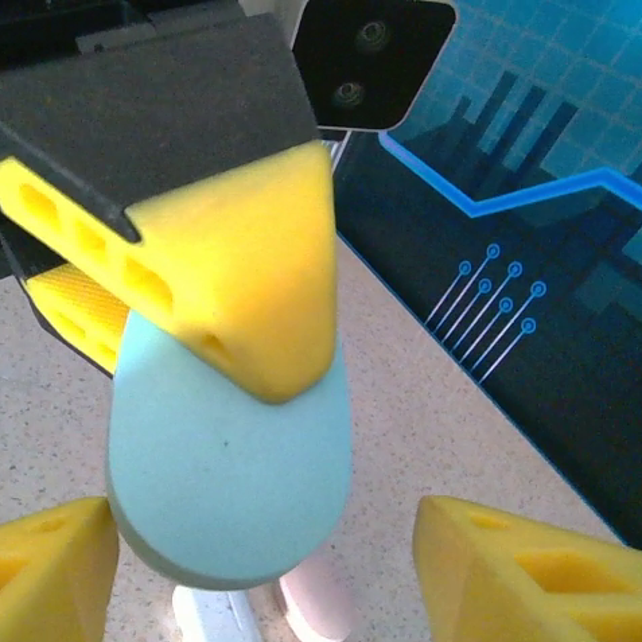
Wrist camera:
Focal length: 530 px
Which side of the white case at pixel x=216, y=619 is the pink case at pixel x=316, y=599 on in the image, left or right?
right

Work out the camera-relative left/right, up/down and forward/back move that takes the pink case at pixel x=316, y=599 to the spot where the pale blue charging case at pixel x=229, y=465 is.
left by 1.7 inches, up by 5.9 inches, back by 9.8 inches

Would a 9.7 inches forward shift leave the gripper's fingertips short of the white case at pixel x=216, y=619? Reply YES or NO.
NO

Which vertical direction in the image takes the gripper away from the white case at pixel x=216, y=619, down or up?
up

